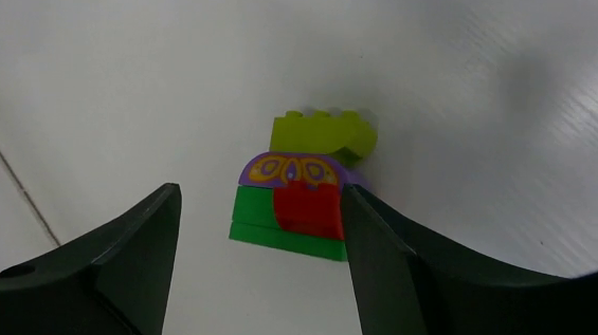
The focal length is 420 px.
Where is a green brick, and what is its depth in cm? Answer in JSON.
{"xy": [253, 208], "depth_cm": 21.4}
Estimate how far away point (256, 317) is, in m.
0.28
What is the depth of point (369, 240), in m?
0.11
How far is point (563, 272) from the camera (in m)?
0.19
